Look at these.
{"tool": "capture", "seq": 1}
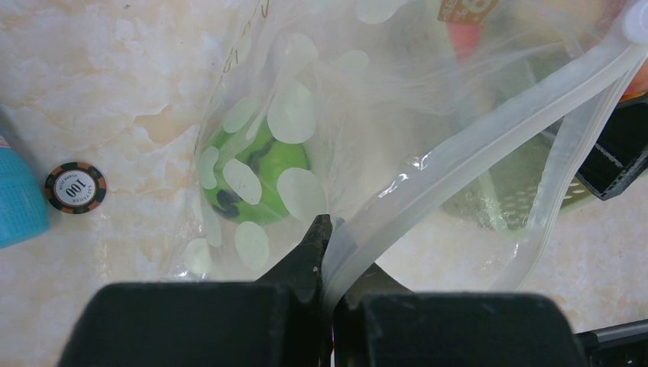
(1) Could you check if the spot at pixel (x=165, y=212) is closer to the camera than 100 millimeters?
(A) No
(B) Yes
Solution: (A)
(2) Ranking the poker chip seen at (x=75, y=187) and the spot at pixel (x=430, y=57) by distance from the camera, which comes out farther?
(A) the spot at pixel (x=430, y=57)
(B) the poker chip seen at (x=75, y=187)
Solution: (A)
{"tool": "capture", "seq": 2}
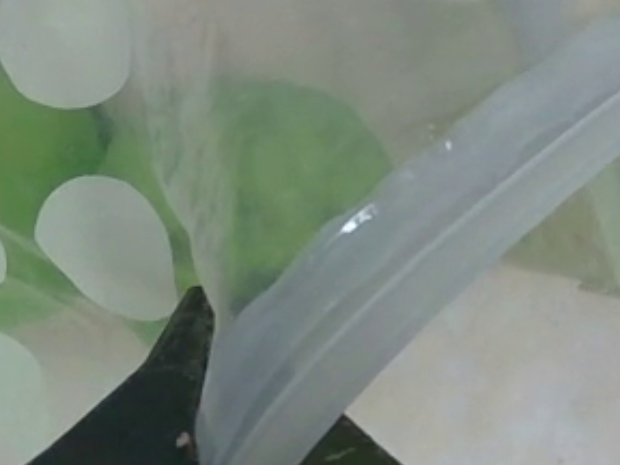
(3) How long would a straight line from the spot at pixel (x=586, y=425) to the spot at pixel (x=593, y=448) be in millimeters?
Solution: 10 millimeters.
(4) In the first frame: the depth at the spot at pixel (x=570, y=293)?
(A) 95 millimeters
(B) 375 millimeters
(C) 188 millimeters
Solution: (B)
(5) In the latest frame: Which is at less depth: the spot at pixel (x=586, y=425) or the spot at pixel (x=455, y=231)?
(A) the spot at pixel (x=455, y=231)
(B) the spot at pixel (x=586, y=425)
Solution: (A)
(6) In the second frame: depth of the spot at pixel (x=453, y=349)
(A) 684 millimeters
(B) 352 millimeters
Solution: (B)
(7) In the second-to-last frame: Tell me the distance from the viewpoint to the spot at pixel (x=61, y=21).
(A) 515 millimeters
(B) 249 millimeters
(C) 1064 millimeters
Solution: (B)
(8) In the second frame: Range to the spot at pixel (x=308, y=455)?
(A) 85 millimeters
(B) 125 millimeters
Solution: (A)
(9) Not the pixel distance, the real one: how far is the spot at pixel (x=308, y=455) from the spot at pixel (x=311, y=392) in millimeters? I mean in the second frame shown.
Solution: 11 millimeters.
